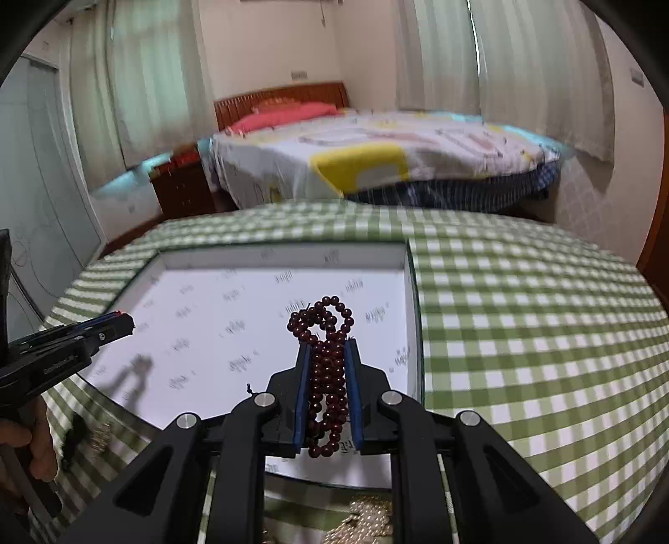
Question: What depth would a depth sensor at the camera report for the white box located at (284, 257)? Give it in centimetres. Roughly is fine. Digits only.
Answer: 28

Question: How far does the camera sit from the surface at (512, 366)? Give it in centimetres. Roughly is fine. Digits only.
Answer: 15

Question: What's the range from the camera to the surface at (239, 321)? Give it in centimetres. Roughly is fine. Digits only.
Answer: 23

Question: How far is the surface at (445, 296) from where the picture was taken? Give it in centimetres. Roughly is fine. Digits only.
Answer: 22

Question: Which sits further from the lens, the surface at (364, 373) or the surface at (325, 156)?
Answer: surface at (325, 156)

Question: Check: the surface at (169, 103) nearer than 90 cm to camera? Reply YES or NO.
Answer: NO

